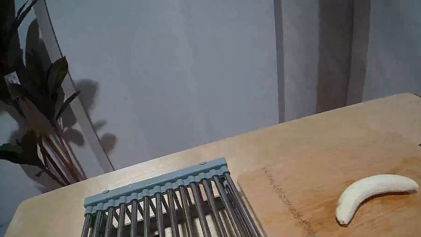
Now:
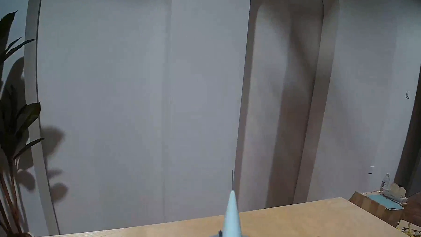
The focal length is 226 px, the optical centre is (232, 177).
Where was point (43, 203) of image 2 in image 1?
[96, 155]
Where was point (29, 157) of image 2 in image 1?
[71, 114]
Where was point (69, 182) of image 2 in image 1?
[115, 131]
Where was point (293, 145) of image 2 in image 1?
[339, 48]
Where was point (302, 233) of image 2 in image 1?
[370, 131]
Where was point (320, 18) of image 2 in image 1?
out of view
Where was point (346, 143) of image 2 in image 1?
[399, 39]
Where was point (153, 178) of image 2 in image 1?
[194, 111]
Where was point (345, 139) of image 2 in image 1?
[397, 35]
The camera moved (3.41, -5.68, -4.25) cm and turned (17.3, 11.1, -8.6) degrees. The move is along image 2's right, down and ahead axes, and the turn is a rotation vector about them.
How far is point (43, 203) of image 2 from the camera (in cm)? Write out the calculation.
Same point in image 1: (96, 155)
Lens distortion: too large to triangulate
Depth by eye ≈ 127.0 cm
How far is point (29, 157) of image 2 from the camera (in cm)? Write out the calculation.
Same point in image 1: (71, 114)
Lens distortion: too large to triangulate
Depth by eye ≈ 113.2 cm
